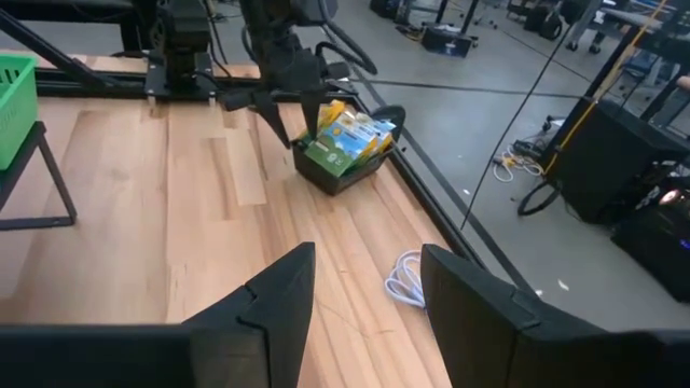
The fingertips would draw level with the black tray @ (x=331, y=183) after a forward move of 413 mm.
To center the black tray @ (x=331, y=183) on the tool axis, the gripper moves 28 mm to the left and 115 mm down.
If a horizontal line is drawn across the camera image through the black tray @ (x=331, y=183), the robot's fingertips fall below it.
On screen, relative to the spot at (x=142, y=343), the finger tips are higher.
